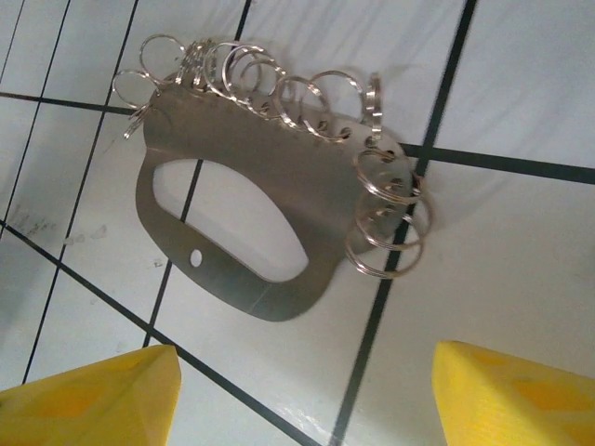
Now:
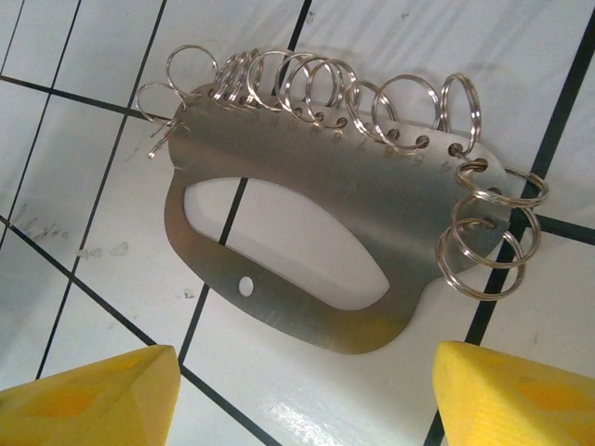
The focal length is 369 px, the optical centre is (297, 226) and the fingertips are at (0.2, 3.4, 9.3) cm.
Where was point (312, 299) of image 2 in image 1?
[247, 272]
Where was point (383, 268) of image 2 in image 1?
[304, 246]
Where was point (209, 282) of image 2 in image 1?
[170, 256]
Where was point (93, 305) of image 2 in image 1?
[77, 286]
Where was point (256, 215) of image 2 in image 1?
[209, 194]
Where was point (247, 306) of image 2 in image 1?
[195, 276]
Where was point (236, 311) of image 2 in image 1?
[187, 280]
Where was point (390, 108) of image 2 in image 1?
[324, 101]
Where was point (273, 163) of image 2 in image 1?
[225, 147]
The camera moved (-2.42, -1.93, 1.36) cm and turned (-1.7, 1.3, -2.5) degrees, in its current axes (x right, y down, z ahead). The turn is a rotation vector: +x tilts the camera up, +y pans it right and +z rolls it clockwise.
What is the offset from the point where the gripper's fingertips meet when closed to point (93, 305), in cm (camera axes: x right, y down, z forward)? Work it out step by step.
Match in image 1: (77, 286)
Lens distortion: small
Without the rotation = (77, 286) rotated by (1.7, -1.3, 2.5) degrees = (64, 266)
Shift in y = 266 - 305 = -39 px
Pixels from centre = 266 - 226 = 40 px
Depth = (focal length * move down - pixels from centre * move ahead) / shift = (369 * (-1.93) - 40 * 1.36) / (-39) = (-712.17 - 54.4) / (-39) = -766.57 / (-39) = 19.7 cm
Right of the camera ~ -11.1 cm
Down from the camera ~ 4.2 cm
From the fingertips = (right, down, depth) - fingertips = (-11.1, 4.2, 19.7) - (0.2, 3.4, 9.3) = (-11.3, 0.8, 10.4) cm
Is that point where the fingertips would close? no
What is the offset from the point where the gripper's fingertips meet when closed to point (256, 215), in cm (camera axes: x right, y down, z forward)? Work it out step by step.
Match in image 1: (209, 194)
Lens distortion: small
Without the rotation = (209, 194) rotated by (1.7, -1.3, 2.5) degrees = (202, 179)
Shift in x = 202 - 256 = -54 px
Pixels from centre = 202 - 297 = -95 px
Depth = (focal length * move right - pixels from centre * move ahead) / shift = (369 * (-2.42) - (-95) * 1.36) / (-54) = (-892.98 - (-129.2)) / (-54) = -763.78 / (-54) = 14.1 cm
Right of the camera = (x - centre x) * depth / focal length = (256 - 297) * 14.1 / 369 = -1.6 cm
Down from the camera = (y - centre y) * depth / focal length = (215 - 226) * 14.1 / 369 = -0.4 cm
From the fingertips = (right, down, depth) - fingertips = (-1.6, -0.4, 14.1) - (0.2, 3.4, 9.3) = (-1.8, -3.8, 4.8) cm
Is that point where the fingertips would close? no
